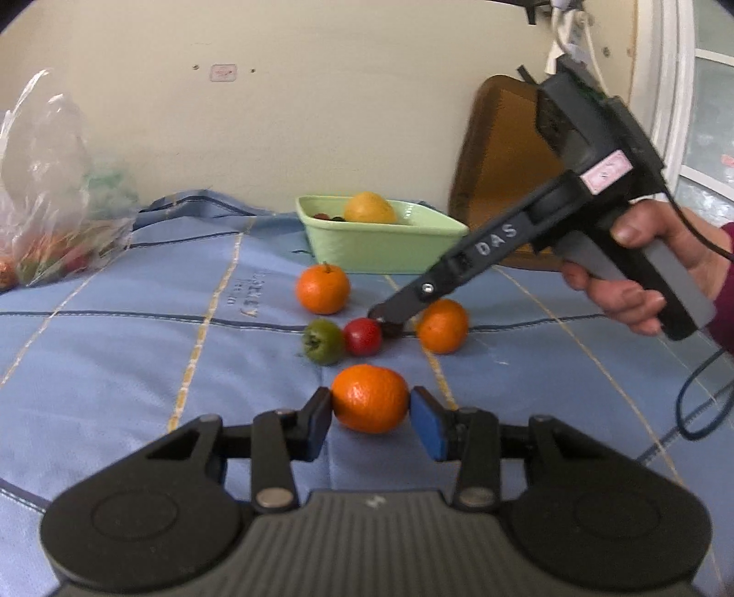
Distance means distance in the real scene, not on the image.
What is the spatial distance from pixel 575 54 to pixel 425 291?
1.627 ft

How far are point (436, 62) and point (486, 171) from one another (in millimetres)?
184

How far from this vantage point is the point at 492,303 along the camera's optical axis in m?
0.31

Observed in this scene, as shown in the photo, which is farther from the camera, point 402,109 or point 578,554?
point 402,109

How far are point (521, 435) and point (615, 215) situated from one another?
138 mm

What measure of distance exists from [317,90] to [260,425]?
425 millimetres

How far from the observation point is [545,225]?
0.14 metres

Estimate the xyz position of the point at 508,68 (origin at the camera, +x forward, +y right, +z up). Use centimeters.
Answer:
(39.9, 20.5, 38.5)

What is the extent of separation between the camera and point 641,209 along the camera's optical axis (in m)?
0.14

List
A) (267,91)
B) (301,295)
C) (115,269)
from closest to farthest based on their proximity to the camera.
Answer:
(301,295) < (115,269) < (267,91)

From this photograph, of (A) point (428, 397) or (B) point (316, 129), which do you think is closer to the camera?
(A) point (428, 397)

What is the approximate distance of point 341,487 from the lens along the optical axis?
13.8 centimetres

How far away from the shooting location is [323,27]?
12.50 inches

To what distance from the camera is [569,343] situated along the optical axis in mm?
268

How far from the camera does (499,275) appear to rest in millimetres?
382

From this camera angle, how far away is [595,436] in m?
0.17

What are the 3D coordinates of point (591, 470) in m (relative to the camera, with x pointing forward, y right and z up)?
(0.059, 0.048, -0.034)

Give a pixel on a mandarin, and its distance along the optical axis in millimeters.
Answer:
[369,398], 139 millimeters

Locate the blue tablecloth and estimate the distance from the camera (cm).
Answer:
(114, 358), 17.3 cm
